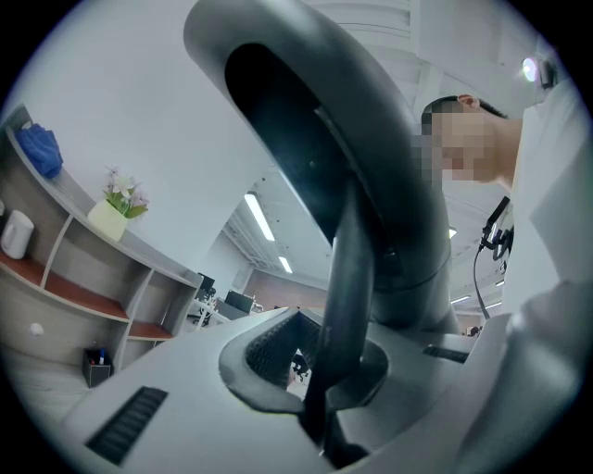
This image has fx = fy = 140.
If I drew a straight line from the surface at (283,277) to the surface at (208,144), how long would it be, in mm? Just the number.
4792

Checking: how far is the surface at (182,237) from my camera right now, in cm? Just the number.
59.0

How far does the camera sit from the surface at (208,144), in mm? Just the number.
572

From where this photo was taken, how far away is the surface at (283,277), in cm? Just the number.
496.9

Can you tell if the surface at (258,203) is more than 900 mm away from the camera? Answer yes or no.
Yes

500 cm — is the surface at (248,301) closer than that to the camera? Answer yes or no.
Yes

